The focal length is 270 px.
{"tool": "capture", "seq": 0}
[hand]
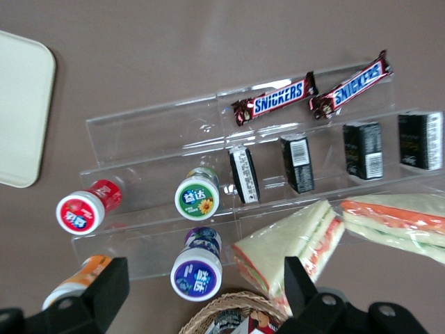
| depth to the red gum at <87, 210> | 34 cm |
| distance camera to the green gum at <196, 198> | 33 cm |
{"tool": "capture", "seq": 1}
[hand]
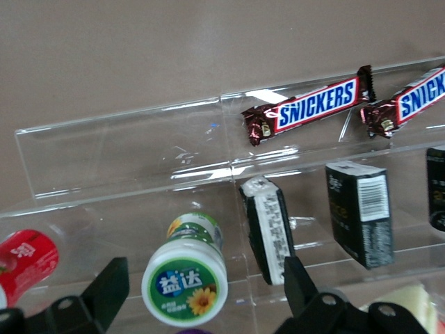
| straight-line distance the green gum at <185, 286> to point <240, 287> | 20 cm |
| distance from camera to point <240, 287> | 34 cm |
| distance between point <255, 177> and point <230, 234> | 12 cm |
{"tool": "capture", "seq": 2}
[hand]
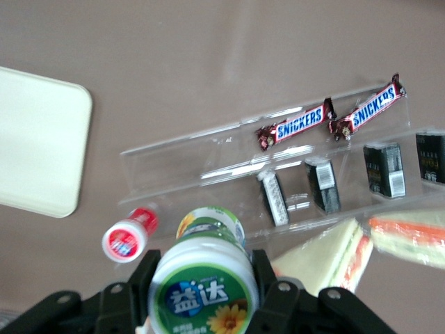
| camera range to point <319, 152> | 50 cm |
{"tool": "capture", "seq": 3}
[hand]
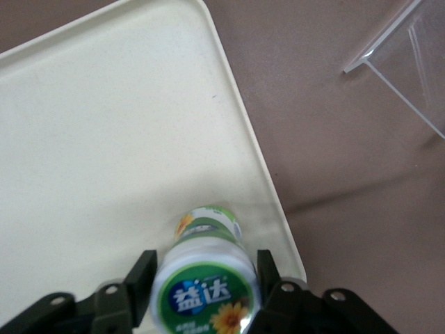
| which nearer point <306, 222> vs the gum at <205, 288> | the gum at <205, 288> |
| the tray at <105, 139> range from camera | 21 cm |
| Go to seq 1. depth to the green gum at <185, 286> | 17 cm |
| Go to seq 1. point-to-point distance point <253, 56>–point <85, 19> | 20 cm |
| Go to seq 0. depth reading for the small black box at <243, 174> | 35 cm |
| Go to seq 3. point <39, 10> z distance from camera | 21 cm |
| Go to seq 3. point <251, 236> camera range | 21 cm |
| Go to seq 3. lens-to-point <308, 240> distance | 21 cm |
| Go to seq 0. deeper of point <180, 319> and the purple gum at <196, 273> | point <180, 319> |
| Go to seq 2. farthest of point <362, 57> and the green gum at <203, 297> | point <362, 57> |
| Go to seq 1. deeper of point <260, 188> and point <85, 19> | point <85, 19> |
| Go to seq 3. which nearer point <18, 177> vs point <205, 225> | point <205, 225> |
